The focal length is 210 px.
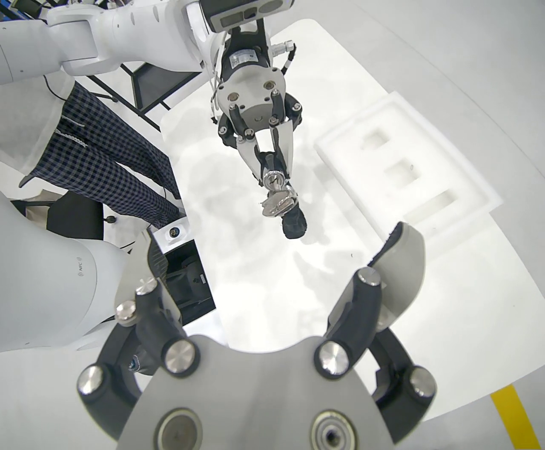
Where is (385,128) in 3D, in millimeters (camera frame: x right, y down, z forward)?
(254, -187, 422)

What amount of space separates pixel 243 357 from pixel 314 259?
40.7 cm

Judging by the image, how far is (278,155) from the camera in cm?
19.2

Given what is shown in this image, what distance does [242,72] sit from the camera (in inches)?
8.44

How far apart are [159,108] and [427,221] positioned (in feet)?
6.23

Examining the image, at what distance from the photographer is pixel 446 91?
97.0cm

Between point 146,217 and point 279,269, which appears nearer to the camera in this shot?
point 279,269

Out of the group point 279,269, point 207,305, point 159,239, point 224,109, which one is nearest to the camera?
point 224,109

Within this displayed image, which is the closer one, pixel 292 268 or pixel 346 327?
pixel 346 327

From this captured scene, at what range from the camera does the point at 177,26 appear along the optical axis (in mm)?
246

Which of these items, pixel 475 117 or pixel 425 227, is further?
pixel 475 117

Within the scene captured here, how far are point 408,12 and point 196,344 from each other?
190.6 centimetres

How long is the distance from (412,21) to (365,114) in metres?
1.34

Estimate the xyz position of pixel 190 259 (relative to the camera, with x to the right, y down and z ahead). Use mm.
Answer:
(-336, 192, 886)

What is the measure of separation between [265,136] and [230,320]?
0.48 meters

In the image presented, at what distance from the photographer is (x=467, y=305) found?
1.116 feet

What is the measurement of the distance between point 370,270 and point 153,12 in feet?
1.23

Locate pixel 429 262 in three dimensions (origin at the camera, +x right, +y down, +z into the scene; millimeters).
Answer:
(315, 92, 375)

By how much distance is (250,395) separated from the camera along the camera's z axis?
0.05 meters

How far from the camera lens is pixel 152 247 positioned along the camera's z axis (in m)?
0.10

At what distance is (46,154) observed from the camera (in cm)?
58.0

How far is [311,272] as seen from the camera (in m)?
0.44

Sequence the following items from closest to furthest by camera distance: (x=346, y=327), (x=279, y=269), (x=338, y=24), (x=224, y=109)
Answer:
(x=346, y=327) → (x=224, y=109) → (x=279, y=269) → (x=338, y=24)
